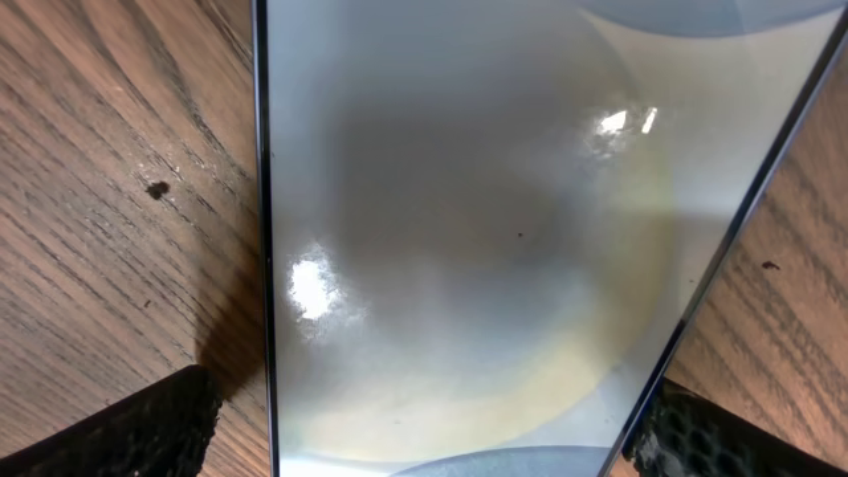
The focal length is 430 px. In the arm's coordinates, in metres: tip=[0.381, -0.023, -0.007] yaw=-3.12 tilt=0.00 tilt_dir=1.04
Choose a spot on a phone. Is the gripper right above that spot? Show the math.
Phone: pixel (520, 150)
Going straight down, the gripper lands at: (420, 390)
Gap right in the image ≈ 0.017 m
Gap up in the image ≈ 0.054 m
Image right, in the arm's axes = (cos(yaw), sin(yaw)) = (cos(-3.12), sin(-3.12)) = (-1.000, -0.022)
Image up, in the arm's axes = (-sin(yaw), cos(yaw)) = (0.022, -1.000)
Move = gap right × image right + gap up × image up = 0.017 × (-1.000, -0.022) + 0.054 × (0.022, -1.000) = (-0.016, -0.054) m
Target = tip + move = (0.381, -0.023) + (-0.016, -0.054) = (0.365, -0.077) m
Length of the move = √((-0.016)² + (-0.054)²) = 0.056 m
Lined up (within 0.02 m)? 0.056 ≥ 0.02, so no
